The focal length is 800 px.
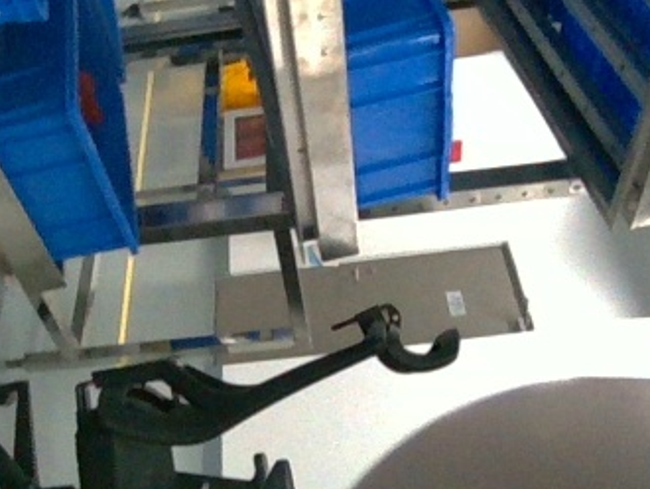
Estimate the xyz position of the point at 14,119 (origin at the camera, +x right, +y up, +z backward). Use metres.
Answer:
(-0.447, 0.181, -1.135)

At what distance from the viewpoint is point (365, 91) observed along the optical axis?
1154 millimetres

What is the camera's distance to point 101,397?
1453mm

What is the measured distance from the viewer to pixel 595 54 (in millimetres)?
1492

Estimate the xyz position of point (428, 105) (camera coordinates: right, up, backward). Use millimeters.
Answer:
(151, 203, -1190)

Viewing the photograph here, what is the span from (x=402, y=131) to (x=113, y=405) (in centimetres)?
71.5

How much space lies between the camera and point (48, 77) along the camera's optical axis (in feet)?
3.884

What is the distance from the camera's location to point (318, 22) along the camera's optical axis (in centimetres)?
99.8

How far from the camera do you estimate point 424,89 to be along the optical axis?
1166 mm

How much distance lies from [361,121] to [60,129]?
44.3 cm

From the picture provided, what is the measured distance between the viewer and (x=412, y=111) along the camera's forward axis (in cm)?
119.7

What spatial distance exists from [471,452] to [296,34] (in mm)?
953

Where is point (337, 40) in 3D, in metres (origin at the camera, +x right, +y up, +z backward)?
(0.015, 0.255, -1.016)

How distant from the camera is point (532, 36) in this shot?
5.492ft

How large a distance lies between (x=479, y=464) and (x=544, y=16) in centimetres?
172.6

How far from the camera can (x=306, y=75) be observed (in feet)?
3.459
